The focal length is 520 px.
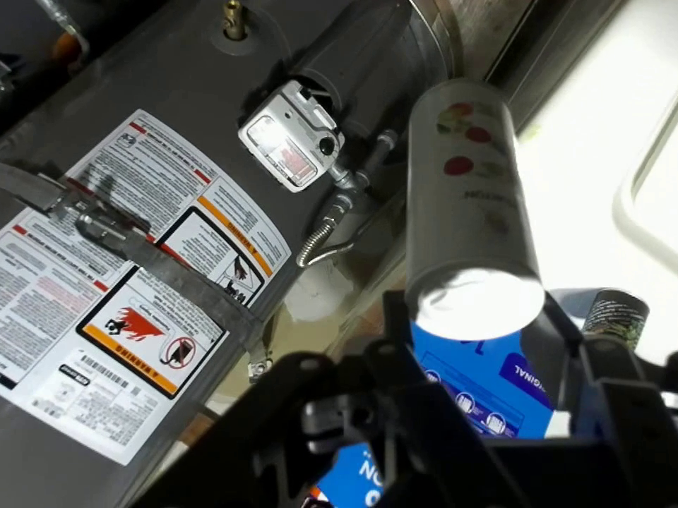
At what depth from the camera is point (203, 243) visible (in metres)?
0.722

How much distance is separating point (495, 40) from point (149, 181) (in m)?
0.624

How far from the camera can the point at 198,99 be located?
0.769 m

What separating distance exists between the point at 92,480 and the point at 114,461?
0.029 m

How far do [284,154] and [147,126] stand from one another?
0.189 metres

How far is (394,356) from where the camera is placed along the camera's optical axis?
121 millimetres

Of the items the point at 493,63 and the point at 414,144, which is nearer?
the point at 414,144

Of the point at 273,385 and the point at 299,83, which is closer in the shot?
the point at 273,385

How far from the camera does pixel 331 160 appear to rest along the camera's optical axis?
74.9 centimetres

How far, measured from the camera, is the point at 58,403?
0.623 meters

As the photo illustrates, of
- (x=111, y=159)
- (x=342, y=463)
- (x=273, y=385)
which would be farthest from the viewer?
(x=111, y=159)

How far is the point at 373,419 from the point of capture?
0.395 ft

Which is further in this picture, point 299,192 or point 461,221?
point 299,192

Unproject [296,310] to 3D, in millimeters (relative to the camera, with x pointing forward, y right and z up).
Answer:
(1223, -97, -132)

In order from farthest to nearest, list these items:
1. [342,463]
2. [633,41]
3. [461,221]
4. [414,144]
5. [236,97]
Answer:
[236,97] → [342,463] → [633,41] → [414,144] → [461,221]

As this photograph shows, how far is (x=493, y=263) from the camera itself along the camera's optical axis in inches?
5.59

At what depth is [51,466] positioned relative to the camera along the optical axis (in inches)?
24.42

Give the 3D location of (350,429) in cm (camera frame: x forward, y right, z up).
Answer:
(11.9, 0.3, -4.1)

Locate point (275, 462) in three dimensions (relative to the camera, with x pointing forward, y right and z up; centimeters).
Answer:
(9.6, -1.2, -3.8)

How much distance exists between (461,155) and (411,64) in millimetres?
836

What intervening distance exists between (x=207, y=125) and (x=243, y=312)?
0.272 meters

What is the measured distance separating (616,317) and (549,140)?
15.2 cm

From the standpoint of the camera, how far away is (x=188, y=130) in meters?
0.745
